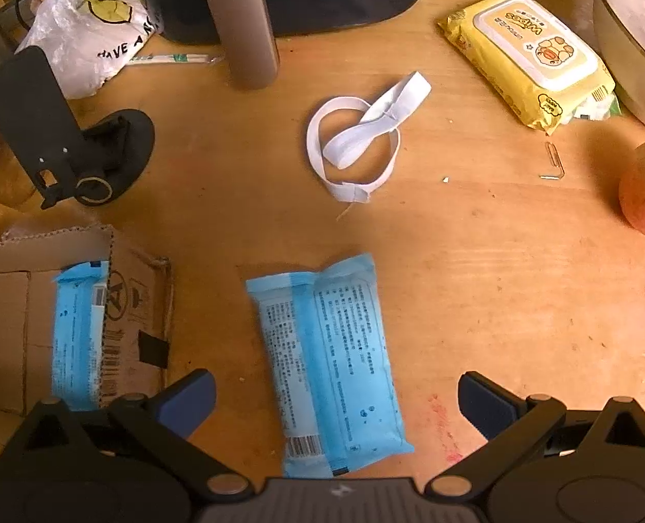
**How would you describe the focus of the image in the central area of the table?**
Reasonably sharp

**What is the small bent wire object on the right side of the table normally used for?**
It is normally used to hold sheets of paper together.

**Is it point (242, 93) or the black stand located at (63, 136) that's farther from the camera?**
Point (242, 93)

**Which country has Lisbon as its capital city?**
Portugal

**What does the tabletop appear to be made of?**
Wood

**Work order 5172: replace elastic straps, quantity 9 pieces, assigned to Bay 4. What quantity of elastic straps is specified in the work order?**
9 pieces

